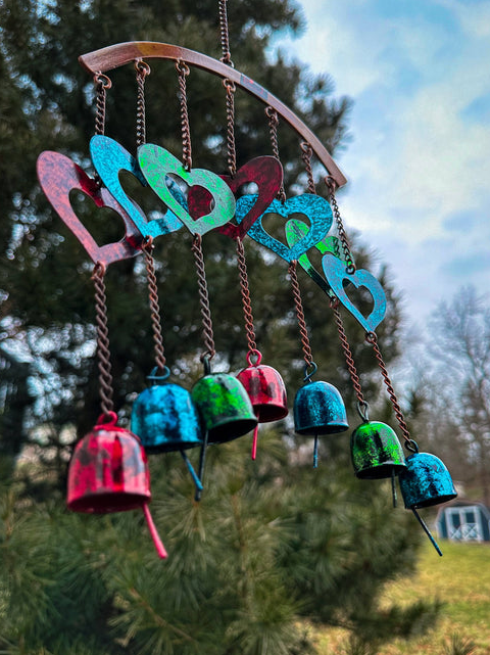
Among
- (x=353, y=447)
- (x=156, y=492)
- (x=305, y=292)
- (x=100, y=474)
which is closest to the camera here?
(x=100, y=474)

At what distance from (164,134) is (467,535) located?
514 inches

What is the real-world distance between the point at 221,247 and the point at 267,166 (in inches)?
78.6

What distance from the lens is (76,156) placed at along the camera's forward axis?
2.74 meters

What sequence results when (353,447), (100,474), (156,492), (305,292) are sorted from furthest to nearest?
(305,292) > (156,492) > (353,447) > (100,474)

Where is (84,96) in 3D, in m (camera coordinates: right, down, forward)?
(-0.86, -1.24, 2.86)

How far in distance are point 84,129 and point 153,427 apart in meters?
2.51

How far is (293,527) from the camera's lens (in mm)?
2536

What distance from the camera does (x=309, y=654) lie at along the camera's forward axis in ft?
9.44

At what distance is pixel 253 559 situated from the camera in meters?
2.12

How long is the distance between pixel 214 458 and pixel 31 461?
1.34 m

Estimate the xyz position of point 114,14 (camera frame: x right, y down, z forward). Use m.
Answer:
(-0.62, -1.49, 2.55)

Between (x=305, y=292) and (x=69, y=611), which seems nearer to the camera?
(x=69, y=611)

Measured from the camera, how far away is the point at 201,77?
2754mm

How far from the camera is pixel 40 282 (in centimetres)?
226

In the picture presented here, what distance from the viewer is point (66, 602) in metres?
2.40

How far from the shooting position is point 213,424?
807 mm

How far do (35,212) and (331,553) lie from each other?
7.20 feet

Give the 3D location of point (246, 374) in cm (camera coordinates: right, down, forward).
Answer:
(0, 9, 107)

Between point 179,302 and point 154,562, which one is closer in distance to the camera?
point 154,562

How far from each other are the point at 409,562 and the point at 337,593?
454 millimetres

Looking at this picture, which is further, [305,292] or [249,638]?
[305,292]

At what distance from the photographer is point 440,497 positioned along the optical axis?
1044 mm
